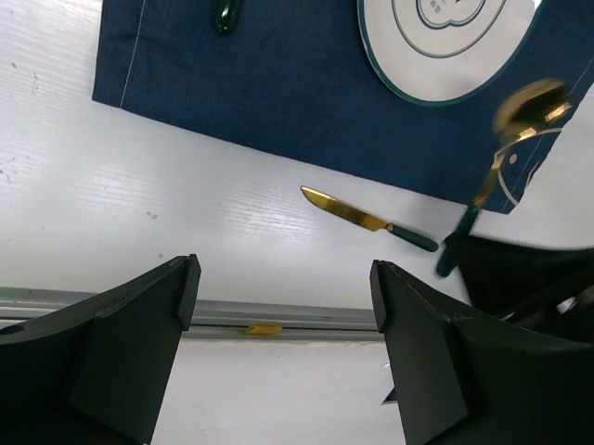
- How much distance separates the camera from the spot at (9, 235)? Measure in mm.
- 272 mm
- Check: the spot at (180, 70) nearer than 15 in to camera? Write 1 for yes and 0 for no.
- 1
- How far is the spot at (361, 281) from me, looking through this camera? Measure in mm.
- 425 mm
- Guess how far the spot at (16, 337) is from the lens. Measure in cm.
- 6.9 cm
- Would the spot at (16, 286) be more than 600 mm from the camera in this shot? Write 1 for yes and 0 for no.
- 0
